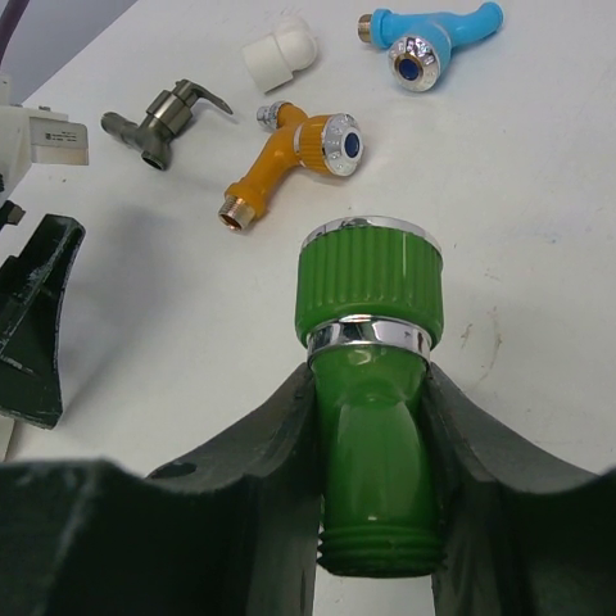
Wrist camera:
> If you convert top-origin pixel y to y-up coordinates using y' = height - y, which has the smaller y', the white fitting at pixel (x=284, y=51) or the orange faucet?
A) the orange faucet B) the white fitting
A)
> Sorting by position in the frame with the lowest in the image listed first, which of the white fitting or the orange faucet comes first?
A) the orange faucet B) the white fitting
A)
